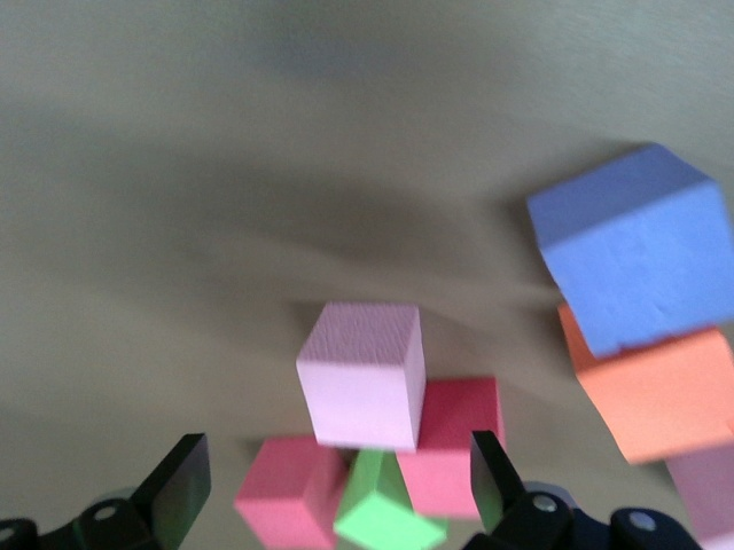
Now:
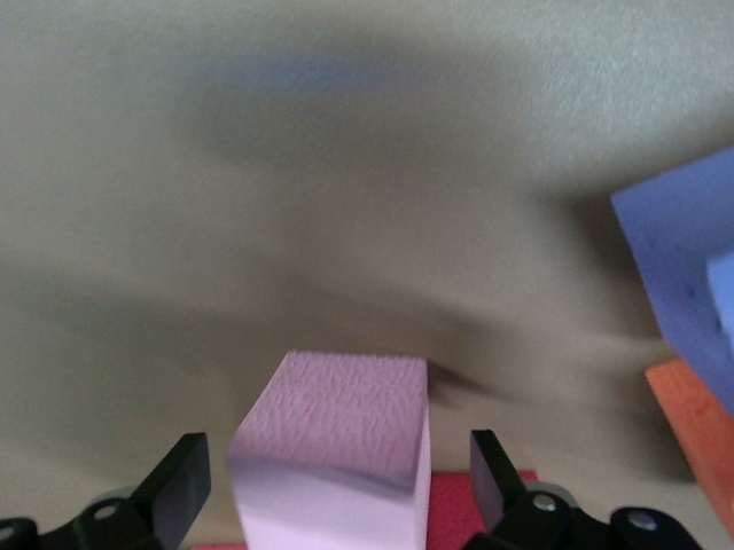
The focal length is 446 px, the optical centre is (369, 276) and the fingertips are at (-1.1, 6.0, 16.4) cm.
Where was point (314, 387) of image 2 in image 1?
[346, 324]
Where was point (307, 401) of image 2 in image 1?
[342, 332]
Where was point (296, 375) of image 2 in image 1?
[334, 317]
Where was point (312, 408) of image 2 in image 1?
[345, 336]
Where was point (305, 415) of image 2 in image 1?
[341, 340]
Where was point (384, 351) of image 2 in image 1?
[389, 301]
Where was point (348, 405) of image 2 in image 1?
[367, 334]
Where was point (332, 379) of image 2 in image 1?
[357, 320]
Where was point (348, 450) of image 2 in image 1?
[368, 358]
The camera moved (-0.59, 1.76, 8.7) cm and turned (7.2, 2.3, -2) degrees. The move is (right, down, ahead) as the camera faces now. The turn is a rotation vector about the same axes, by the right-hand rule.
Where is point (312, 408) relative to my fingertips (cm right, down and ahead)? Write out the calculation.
In image 1: (345, 336)
Lens distortion: small
With the camera's turn undone = (345, 336) rotated by (-7.2, -2.3, 2) degrees = (323, 393)
Shift in y = 393 - 408 = -15 px
Pixels from centre = 393 - 276 = 117 px
Depth = (focal length × move down - pixels from centre × move ahead) / shift = (446 × 1.76 - 117 × 8.7) / (-15) = (784.96 - 1017.9) / (-15) = -232.94 / (-15) = 15.5 cm
Right of the camera = (x - centre x) × depth / focal length = (312 - 369) × 15.5 / 446 = -2.0 cm
Down from the camera = (y - centre y) × depth / focal length = (408 - 276) × 15.5 / 446 = 4.6 cm
Offset = (right, down, depth) - fingertips = (-2.0, 4.6, 15.5) - (-1.1, 6.0, 16.4) = (-0.9, -1.4, -0.9) cm
Would the fingertips close on that exact spot? maybe
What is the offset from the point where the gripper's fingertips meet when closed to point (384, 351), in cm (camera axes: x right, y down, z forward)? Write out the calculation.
In image 1: (389, 301)
Lens distortion: small
With the camera's turn undone = (389, 301) rotated by (-7.2, -2.3, 2) degrees = (369, 358)
Shift in x = 369 - 384 = -15 px
Pixels from centre = 369 - 369 = 0 px
Depth = (focal length × move right - pixels from centre × move ahead) / shift = (446 × (-0.59) - 0 × 8.7) / (-15) = (-263.14 - 0) / (-15) = -263.14 / (-15) = 17.5 cm
Right of the camera = (x - centre x) × depth / focal length = (384 - 369) × 17.5 / 446 = 0.6 cm
Down from the camera = (y - centre y) × depth / focal length = (351 - 276) × 17.5 / 446 = 2.9 cm
Offset = (right, down, depth) - fingertips = (0.6, 2.9, 17.5) - (-1.1, 6.0, 16.4) = (1.7, -3.1, 1.1) cm
Would the fingertips close on that exact spot? no
